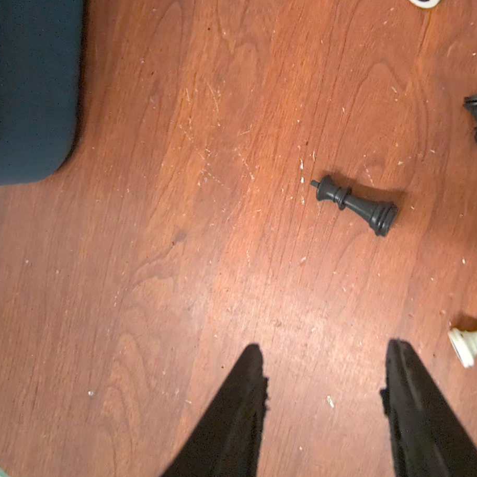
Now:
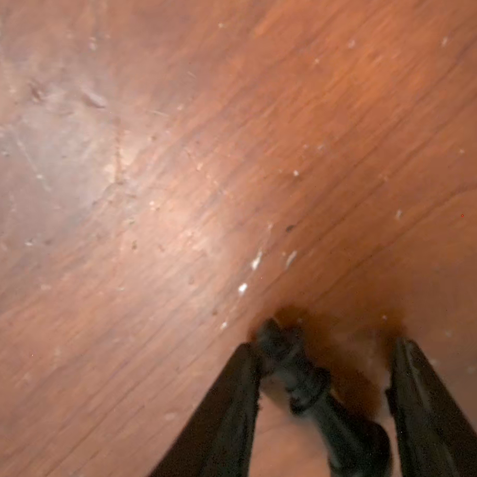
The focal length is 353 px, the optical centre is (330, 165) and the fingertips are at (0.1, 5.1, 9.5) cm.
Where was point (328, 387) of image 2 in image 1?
[350, 193]
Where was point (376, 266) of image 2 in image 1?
[347, 135]
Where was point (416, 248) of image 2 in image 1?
[358, 118]
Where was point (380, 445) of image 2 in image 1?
[388, 205]
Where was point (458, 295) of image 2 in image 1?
[389, 125]
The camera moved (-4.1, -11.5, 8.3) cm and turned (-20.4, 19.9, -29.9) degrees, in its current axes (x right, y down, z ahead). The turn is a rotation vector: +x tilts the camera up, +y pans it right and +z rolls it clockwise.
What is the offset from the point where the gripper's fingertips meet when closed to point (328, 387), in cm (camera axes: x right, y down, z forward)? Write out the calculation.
Match in image 1: (350, 193)
Lens distortion: small
With the camera's turn undone = (350, 193) rotated by (20.4, -19.9, 29.9) degrees = (244, 41)
Parallax in y = 41 - 387 = -346 px
Pixels from centre = 41 - 165 = -124 px
Depth = (focal length * move down - pixels from centre * move ahead) / parallax = (353 * (-11.5) - (-124) * 8.3) / (-346) = (-4059.5 - (-1029.2)) / (-346) = -3030.3 / (-346) = 8.8 cm
Right of the camera: about -0.1 cm
Down from the camera: about 5.2 cm
Offset = (right, down, depth) - fingertips = (-0.1, 5.2, 8.8) - (0.1, 5.1, 9.5) = (-0.2, 0.1, -0.7) cm
Is that point where the fingertips would close? yes
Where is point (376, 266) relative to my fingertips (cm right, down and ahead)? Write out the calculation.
Match in image 1: (347, 135)
Lens distortion: small
With the camera's turn undone = (347, 135) rotated by (20.4, -19.9, 29.9) degrees = (272, -20)
Parallax in y = -20 - 266 = -286 px
Pixels from centre = -20 - 165 = -185 px
Depth = (focal length * move down - pixels from centre * move ahead) / parallax = (353 * (-11.5) - (-185) * 8.3) / (-286) = (-4059.5 - (-1535.5)) / (-286) = -2524 / (-286) = 8.8 cm
Right of the camera = (x - centre x) * depth / focal length = (376 - 330) * 8.8 / 353 = 1.1 cm
Down from the camera = (y - centre y) * depth / focal length = (266 - 165) * 8.8 / 353 = 2.5 cm
Offset = (right, down, depth) - fingertips = (1.1, 2.5, 8.8) - (0.1, 5.1, 9.5) = (1.0, -2.6, -0.7) cm
Is that point where the fingertips would close? no
